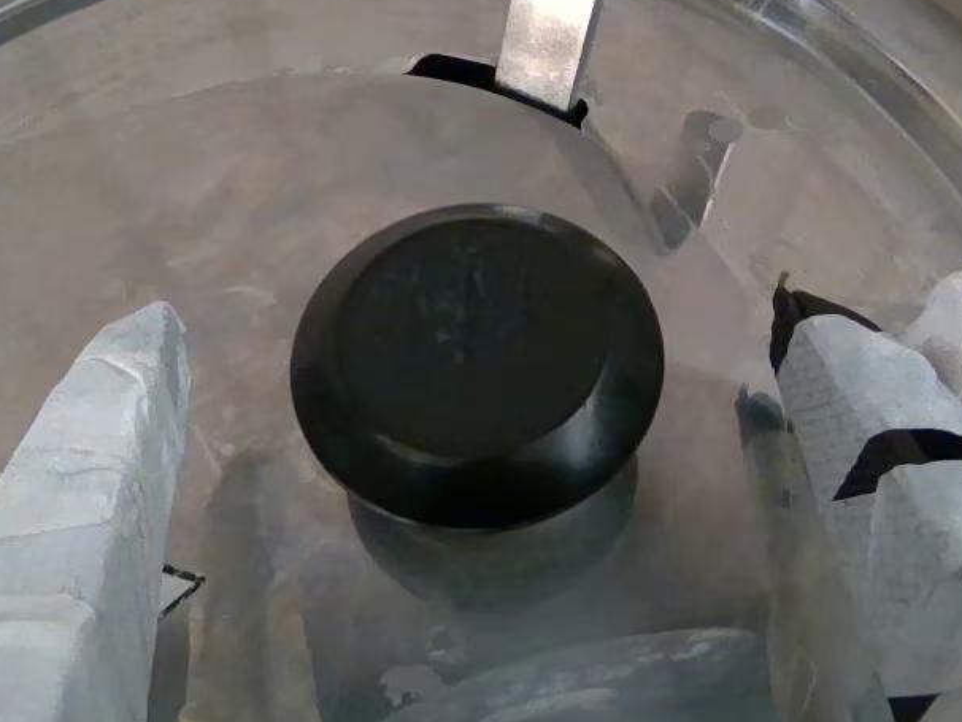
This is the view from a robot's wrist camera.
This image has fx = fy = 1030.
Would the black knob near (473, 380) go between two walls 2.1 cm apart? No
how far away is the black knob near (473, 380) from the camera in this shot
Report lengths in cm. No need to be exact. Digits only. 12
